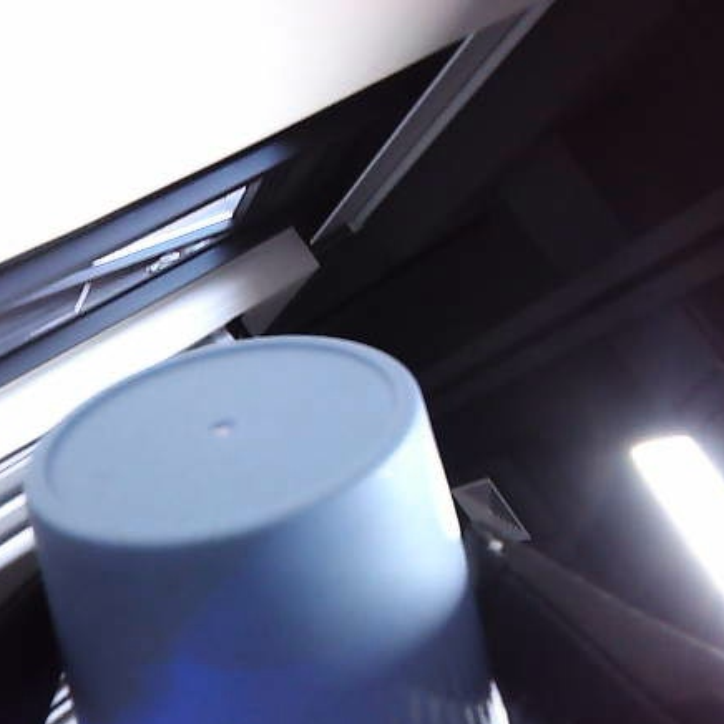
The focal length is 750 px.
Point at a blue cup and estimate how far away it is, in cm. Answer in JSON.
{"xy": [243, 548], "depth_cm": 8.6}
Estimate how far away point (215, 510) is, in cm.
8.9
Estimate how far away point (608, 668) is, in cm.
8.6
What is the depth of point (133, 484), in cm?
9.6
